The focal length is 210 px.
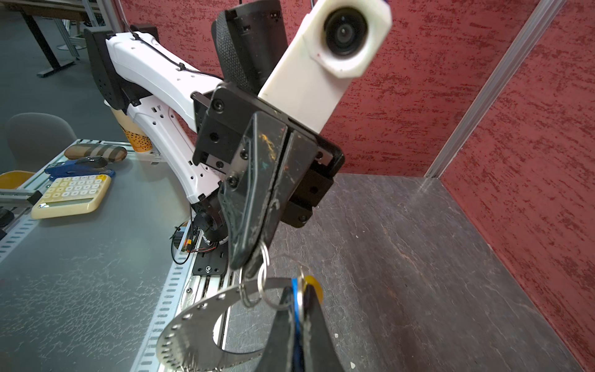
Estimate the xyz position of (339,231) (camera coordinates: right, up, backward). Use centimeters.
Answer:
(12.7, -13.2, -57.8)

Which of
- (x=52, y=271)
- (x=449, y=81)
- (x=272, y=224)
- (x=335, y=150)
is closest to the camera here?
(x=272, y=224)

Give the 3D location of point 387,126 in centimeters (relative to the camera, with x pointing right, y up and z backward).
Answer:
(31.6, 17.1, -70.8)

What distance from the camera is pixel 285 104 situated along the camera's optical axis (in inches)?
5.42

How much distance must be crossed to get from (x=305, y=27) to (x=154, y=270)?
0.527 m

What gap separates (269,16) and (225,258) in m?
0.444

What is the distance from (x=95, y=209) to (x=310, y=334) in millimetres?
695

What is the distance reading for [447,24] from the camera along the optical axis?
1.731 ft

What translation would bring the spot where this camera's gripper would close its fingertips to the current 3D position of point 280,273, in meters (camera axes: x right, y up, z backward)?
(-0.029, -0.149, -0.384)

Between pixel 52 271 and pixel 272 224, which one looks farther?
pixel 52 271

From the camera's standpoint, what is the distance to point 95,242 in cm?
47.7

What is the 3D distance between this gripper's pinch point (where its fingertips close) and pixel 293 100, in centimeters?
10.7

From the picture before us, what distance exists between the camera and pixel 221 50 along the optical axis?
202mm

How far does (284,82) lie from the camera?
0.426 feet

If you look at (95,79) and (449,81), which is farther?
(449,81)

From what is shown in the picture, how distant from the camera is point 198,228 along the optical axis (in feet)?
1.720

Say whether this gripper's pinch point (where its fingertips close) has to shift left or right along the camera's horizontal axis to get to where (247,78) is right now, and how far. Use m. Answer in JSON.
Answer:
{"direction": "left", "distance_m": 0.041}

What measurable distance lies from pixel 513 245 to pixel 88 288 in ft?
3.321

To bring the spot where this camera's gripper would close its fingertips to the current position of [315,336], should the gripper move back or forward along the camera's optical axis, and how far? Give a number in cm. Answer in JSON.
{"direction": "back", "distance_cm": 2.9}

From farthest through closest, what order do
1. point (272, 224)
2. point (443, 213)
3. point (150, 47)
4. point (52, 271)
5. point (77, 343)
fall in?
point (443, 213) → point (52, 271) → point (77, 343) → point (150, 47) → point (272, 224)

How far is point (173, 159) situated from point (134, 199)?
29.4cm

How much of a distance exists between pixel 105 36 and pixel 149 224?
383 mm

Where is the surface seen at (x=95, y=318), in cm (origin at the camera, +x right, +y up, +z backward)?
(-36.2, -23.6, -38.0)

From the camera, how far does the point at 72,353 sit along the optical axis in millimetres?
344

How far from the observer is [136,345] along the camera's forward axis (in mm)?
361

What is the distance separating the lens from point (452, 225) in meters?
0.642

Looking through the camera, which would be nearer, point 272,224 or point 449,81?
point 272,224
